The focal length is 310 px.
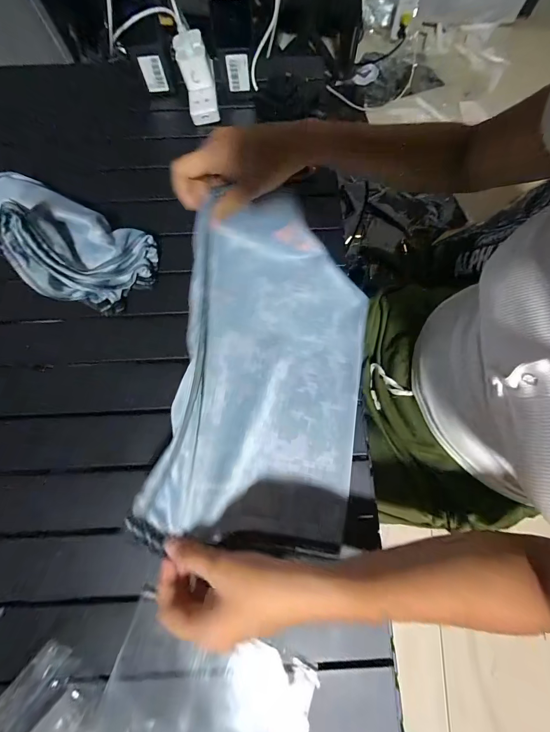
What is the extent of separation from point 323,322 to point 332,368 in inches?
2.23

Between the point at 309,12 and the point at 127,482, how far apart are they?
1.50m

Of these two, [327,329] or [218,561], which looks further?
[327,329]

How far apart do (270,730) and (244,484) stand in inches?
8.41

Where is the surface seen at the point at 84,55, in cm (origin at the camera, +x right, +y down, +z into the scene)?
(-57.4, -94.4, 80.7)

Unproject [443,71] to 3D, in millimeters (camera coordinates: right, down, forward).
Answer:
(606, -1064, 947)

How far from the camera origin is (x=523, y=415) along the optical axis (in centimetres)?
22.2

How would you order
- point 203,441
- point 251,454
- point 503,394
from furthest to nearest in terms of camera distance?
point 251,454
point 203,441
point 503,394

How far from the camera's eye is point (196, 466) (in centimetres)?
30.3

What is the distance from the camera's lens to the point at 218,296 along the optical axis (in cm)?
32.1

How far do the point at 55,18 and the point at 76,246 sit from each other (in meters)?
0.96

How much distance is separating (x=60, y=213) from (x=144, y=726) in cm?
51.1

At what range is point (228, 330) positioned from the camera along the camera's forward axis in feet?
1.08

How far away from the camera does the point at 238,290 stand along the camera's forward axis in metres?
0.34

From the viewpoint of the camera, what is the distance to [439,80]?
3.085 feet

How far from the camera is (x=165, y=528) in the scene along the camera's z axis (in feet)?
0.98

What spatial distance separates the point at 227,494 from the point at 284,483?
0.216 ft

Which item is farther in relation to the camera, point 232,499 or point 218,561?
point 232,499

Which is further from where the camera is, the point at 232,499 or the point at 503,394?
the point at 232,499

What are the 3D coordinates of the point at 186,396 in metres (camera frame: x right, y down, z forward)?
(-0.080, 0.021, 0.296)

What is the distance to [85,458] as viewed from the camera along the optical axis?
0.36m

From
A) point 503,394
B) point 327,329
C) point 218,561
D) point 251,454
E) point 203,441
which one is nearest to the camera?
point 503,394

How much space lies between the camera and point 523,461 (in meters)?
0.23
